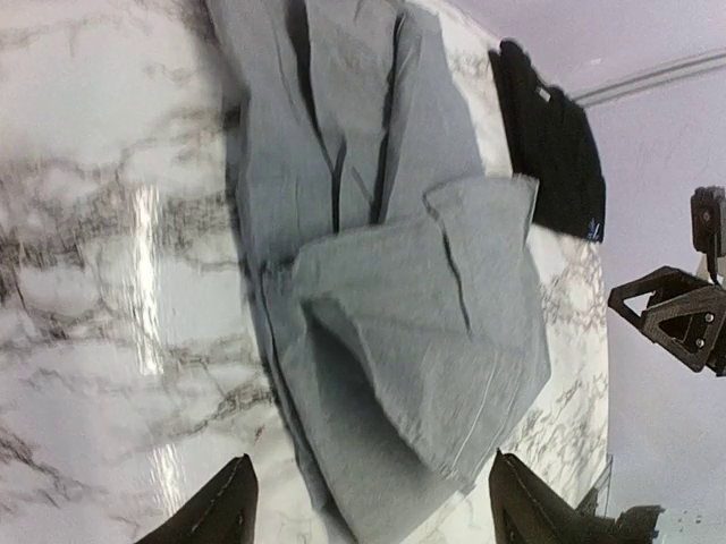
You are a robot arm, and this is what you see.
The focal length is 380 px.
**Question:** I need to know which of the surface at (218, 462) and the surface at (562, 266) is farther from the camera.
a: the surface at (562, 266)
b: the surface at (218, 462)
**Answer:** a: the surface at (562, 266)

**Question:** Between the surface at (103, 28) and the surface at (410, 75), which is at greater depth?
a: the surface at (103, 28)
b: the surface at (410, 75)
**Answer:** b: the surface at (410, 75)

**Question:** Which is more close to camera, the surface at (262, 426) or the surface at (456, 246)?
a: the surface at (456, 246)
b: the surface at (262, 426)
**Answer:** b: the surface at (262, 426)

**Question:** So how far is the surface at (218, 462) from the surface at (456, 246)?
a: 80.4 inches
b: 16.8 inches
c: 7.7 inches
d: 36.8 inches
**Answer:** c: 7.7 inches

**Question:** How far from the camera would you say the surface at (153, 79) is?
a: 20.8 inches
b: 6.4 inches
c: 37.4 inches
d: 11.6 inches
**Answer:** b: 6.4 inches

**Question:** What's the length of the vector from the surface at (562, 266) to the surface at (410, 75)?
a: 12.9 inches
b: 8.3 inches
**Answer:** a: 12.9 inches

